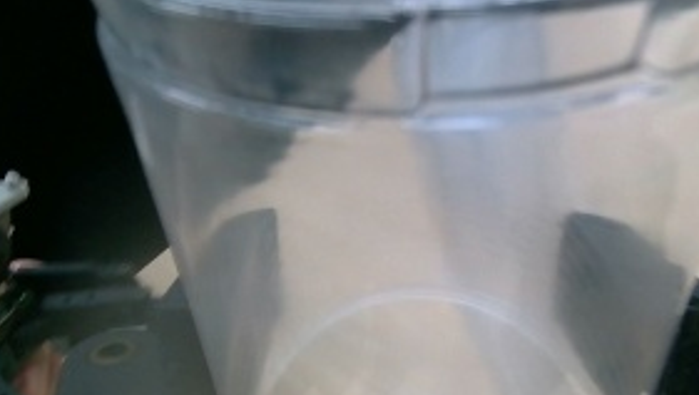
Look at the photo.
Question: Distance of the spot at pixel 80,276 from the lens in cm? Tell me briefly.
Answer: It's 26.8 centimeters away.

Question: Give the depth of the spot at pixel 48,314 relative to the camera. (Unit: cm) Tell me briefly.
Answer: I'd say 25.0 centimeters.

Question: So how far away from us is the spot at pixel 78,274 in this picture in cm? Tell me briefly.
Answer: Its depth is about 26.8 centimeters.

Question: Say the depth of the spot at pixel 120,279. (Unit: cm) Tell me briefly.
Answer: 27.4 centimeters from the camera.

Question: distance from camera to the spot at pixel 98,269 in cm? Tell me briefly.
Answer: About 27.4 centimeters from the camera.

